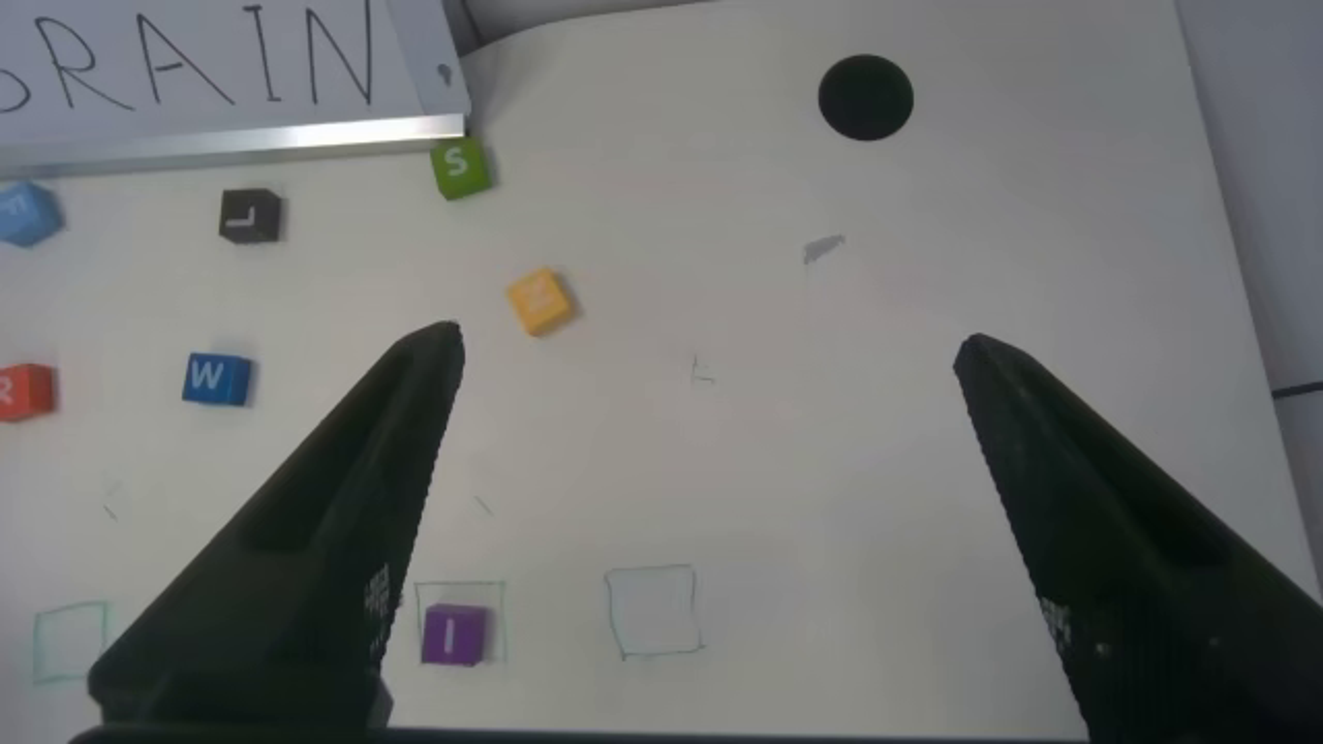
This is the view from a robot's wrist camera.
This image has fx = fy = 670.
Input: Find the true width of the block at (462, 174). Measure in centimeters.
Output: 3.1 cm
Input: From the camera, how far is the block at (462, 174) (centimeters)?
Output: 40.6 cm
Input: Can you estimate how far the green-drawn square at (71, 629) is from the block at (462, 174) (centimeters)?
Output: 35.5 cm
